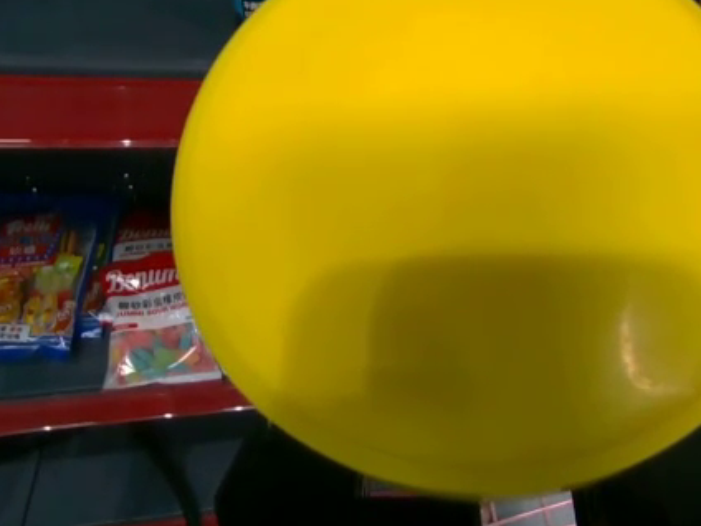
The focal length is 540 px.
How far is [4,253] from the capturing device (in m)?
0.729

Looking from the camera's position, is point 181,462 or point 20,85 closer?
point 20,85

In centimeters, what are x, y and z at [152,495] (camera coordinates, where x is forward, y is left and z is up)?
(96.9, 33.0, -39.6)

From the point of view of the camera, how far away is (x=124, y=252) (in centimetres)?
75.8

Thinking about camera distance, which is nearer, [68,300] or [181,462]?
[68,300]

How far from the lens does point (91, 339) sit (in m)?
0.695

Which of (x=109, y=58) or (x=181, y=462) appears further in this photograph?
(x=181, y=462)

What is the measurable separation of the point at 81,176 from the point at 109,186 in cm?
3.6

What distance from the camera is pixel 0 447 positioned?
99.7 cm

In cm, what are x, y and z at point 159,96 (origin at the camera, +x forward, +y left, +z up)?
(33.2, 10.9, 9.7)

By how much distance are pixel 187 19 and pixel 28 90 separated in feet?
0.364

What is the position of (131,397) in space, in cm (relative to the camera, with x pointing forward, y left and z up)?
(66.7, 25.1, -15.7)

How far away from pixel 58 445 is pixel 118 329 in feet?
1.487

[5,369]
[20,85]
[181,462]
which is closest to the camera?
[20,85]

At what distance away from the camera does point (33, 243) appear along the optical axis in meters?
0.741

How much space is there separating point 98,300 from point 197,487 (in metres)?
0.433

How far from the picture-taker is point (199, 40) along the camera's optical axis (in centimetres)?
36.3

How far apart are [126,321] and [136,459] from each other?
421 mm

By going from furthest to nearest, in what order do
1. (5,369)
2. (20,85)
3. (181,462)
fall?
(181,462), (5,369), (20,85)

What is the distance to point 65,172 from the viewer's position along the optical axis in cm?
78.9

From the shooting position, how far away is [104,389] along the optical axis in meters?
0.666

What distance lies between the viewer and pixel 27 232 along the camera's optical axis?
0.749 meters
